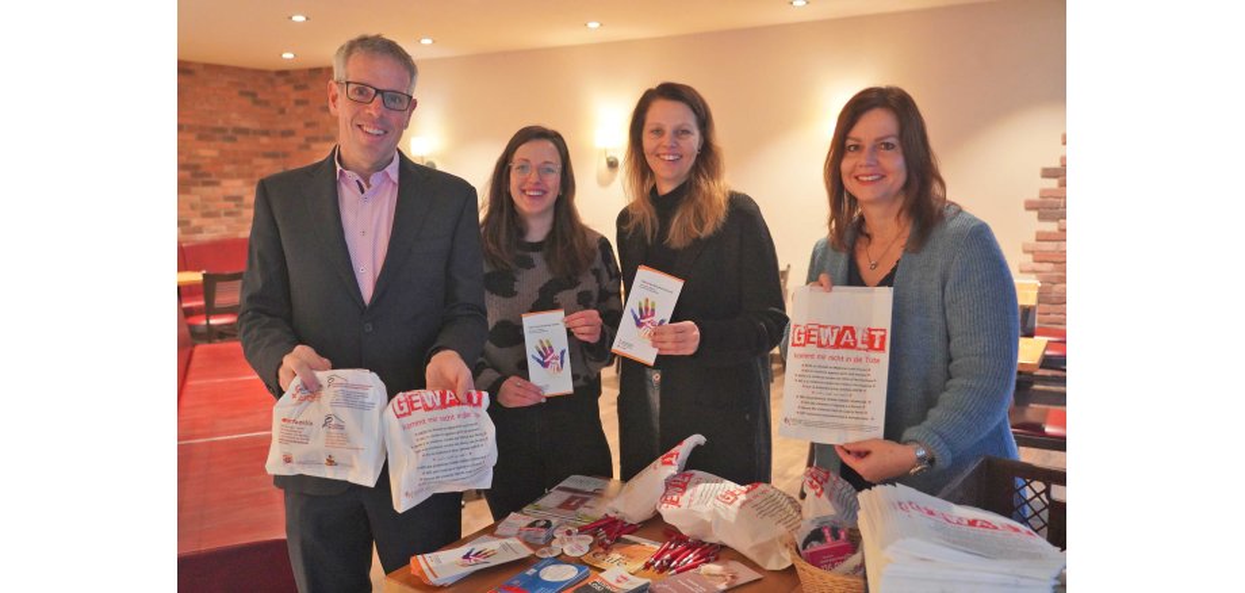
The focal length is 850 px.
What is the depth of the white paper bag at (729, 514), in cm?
155.9
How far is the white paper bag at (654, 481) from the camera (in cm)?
173.2
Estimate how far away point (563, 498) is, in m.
1.842
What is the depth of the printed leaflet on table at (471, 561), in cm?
148.2
